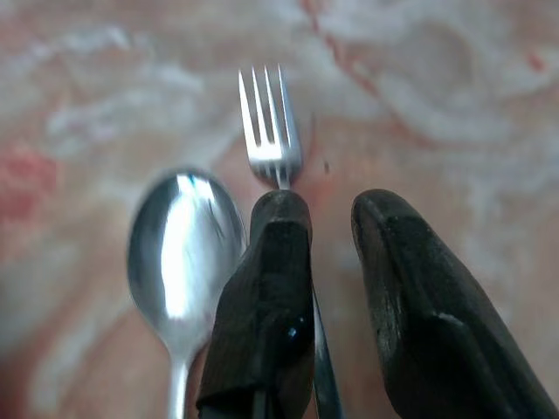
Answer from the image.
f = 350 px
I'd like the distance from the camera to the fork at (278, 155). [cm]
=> 14.3 cm
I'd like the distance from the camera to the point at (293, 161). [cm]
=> 14.2 cm
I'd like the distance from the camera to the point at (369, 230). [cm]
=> 8.2 cm
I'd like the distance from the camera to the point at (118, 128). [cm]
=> 16.6 cm
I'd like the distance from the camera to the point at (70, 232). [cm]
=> 13.5 cm
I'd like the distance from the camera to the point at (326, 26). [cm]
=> 20.6 cm
